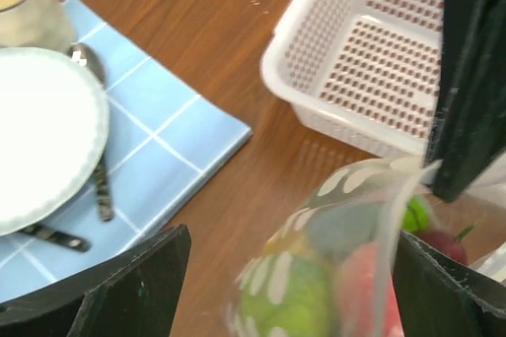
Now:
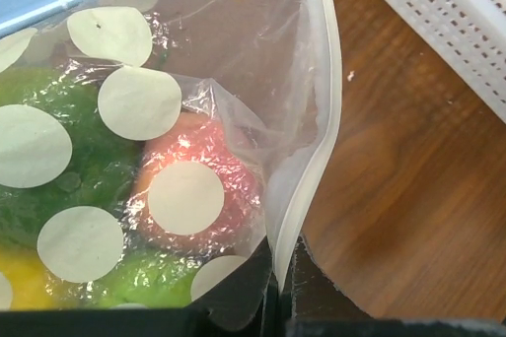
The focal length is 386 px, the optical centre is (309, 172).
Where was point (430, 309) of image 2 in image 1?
out of view
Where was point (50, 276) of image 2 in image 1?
out of view
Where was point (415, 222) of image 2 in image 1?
hidden
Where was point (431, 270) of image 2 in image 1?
hidden
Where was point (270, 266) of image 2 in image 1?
on the gripper
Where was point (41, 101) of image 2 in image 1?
hidden
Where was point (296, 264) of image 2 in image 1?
on the gripper
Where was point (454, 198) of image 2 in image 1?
hidden
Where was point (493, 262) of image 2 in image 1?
out of view
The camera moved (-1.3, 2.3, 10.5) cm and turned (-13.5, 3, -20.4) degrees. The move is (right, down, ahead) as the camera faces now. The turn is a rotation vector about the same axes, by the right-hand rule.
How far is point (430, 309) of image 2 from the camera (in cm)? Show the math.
In image 1: out of view, so can't triangulate
Estimated depth ≈ 29.5 cm
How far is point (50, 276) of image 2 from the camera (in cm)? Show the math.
In image 1: out of view, so can't triangulate
Estimated depth ≈ 15.4 cm
